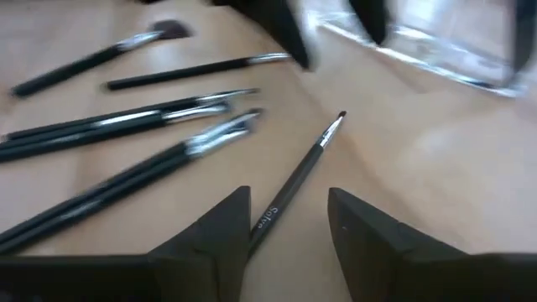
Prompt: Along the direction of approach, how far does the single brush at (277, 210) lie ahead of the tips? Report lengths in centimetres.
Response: 0.5 centimeters.

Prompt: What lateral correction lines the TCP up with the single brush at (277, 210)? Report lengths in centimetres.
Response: Left by 0.6 centimeters.

